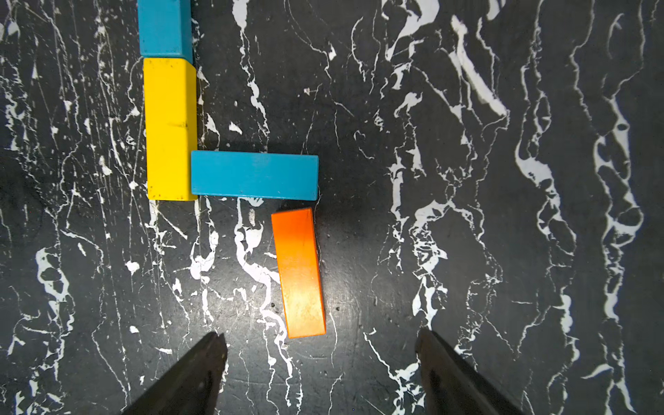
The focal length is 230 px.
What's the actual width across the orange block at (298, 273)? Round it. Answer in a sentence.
The span of the orange block at (298, 273) from edge to edge is 3 centimetres.
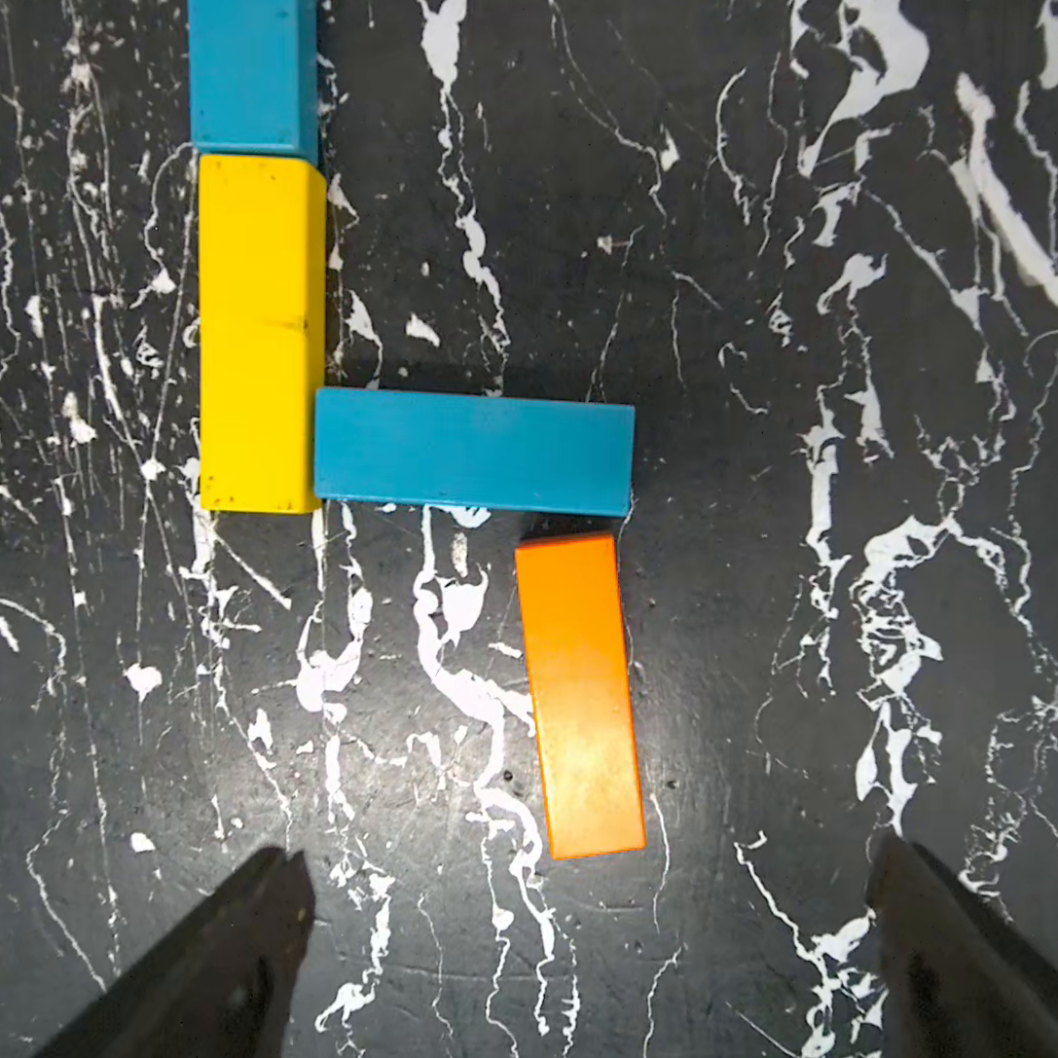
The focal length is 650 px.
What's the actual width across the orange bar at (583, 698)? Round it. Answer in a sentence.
The span of the orange bar at (583, 698) from edge to edge is 3 centimetres.
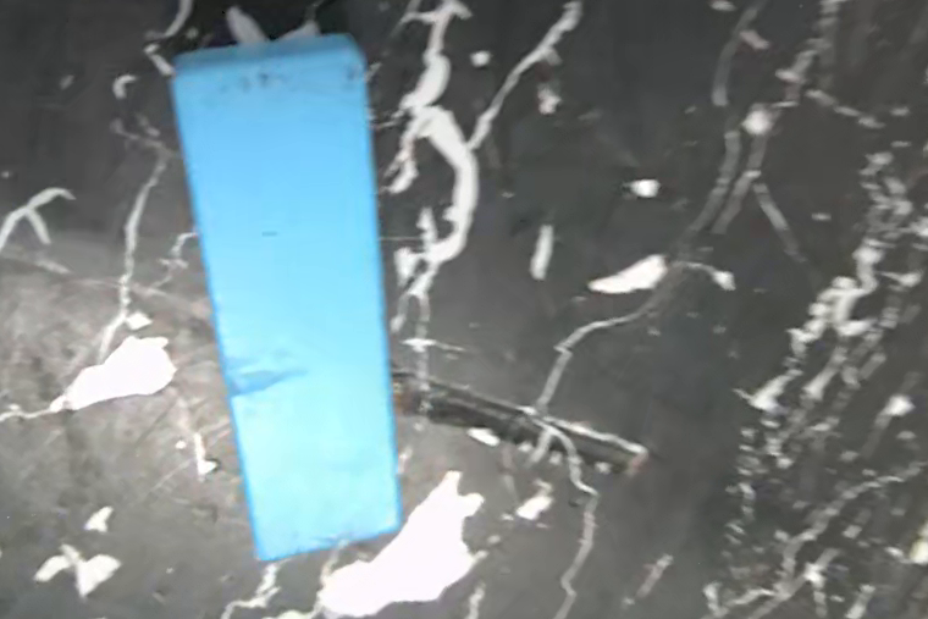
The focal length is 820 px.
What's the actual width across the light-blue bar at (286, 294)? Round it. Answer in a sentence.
The span of the light-blue bar at (286, 294) from edge to edge is 3 centimetres.
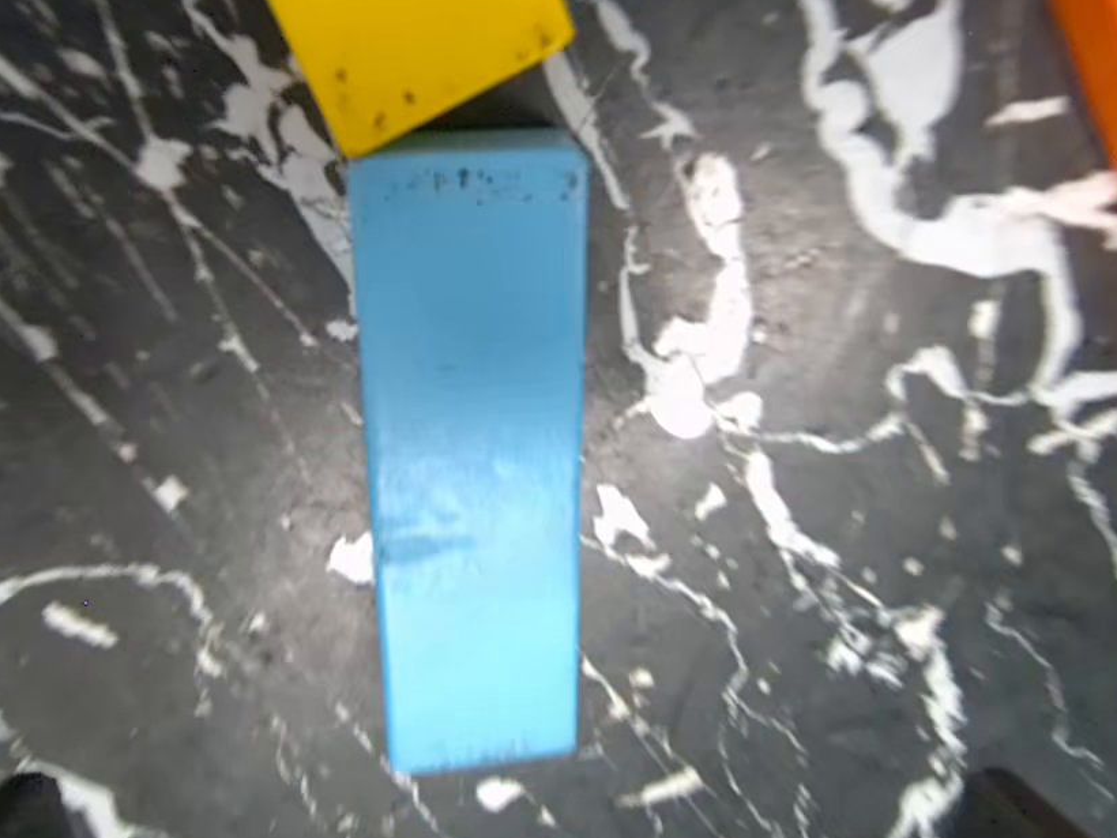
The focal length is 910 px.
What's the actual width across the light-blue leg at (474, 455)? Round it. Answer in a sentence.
The span of the light-blue leg at (474, 455) from edge to edge is 3 centimetres.
